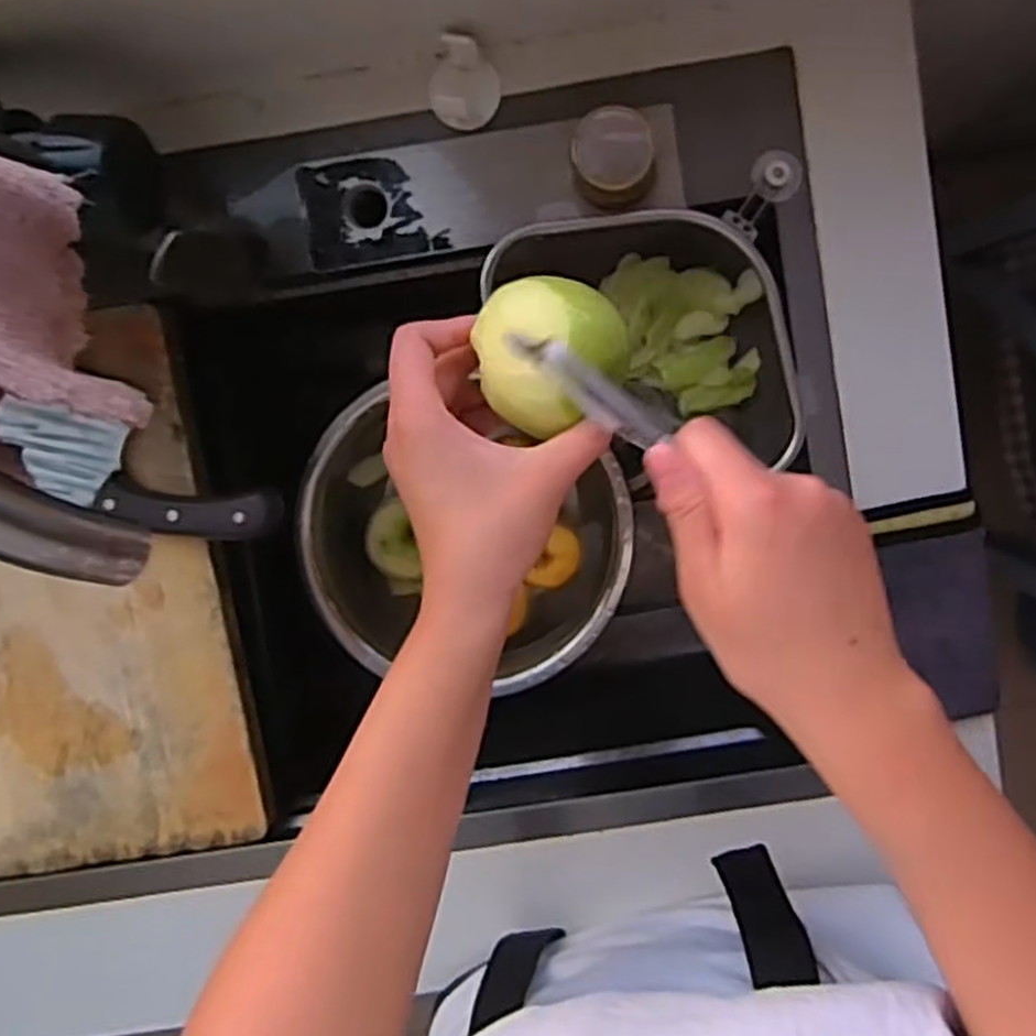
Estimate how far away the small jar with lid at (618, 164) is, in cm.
48.9
